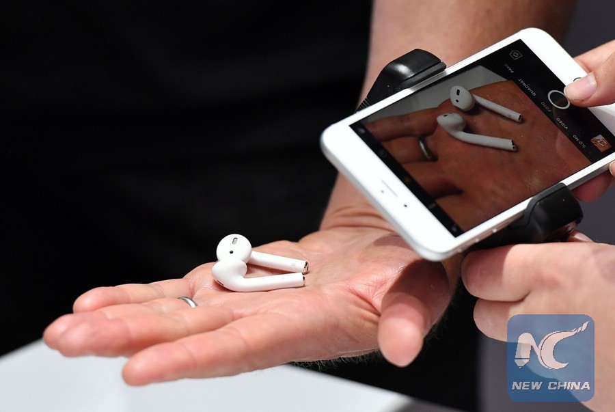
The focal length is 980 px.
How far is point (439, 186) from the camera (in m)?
0.40
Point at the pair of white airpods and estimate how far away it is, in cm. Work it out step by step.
Position in the image: (244, 255)
Edge pixels: (218, 259), (305, 278)
Apparent size = √((305 - 218)² + (278 - 259)²) = 89 px
True size ≈ 3.9 cm
Distance = focal length · true size / apparent size = 980 · 3.9 / 89 = 42.9 cm
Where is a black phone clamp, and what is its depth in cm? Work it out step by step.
Position in the image: (539, 210)
Edge pixels: (389, 63), (564, 239)
Apparent size = √((564 - 389)² + (239 - 63)²) = 248 px
True size ≈ 10.2 cm
Distance = focal length · true size / apparent size = 980 · 10.2 / 248 = 40.3 cm
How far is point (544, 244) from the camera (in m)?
0.39
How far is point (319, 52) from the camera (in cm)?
56.0
